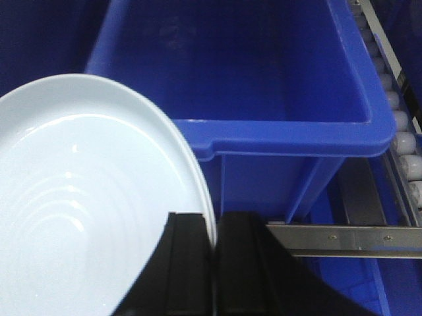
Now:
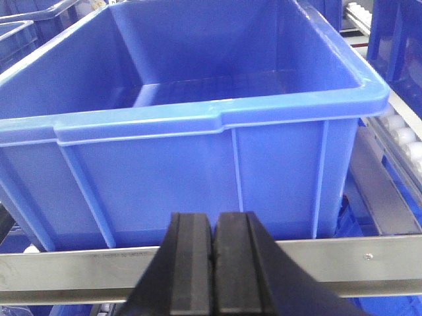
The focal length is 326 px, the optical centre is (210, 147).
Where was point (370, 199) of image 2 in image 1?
[345, 185]
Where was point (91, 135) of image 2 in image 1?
hidden
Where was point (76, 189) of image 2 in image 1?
hidden
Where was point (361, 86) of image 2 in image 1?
[367, 121]
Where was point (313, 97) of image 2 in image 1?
[313, 132]
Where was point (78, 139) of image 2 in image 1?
hidden
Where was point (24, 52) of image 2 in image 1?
out of view
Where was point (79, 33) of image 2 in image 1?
out of view
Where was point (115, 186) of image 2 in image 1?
hidden
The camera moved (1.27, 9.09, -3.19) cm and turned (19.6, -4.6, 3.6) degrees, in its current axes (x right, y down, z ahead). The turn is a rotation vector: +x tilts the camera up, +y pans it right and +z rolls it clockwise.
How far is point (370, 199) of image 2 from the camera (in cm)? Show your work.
Same point in image 1: (345, 185)
Lens distortion: small
With the camera's turn undone = (345, 185) rotated by (-19.6, 4.6, -3.6) degrees = (400, 301)
Parallax in y = 301 − 199 = 102 px
Pixels from centre = 301 − 147 = 154 px
Depth = (focal length × move down − pixels from centre × move ahead) ÷ parallax = (326 × 9.09 − 154 × (-3.19)) ÷ 102 = (2963.34 − (-491.26)) ÷ 102 = 3454.6 ÷ 102 = 33.9 cm
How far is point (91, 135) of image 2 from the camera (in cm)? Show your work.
Same point in image 1: hidden, so can't triangulate
Depth by eye ≈ 24.2 cm
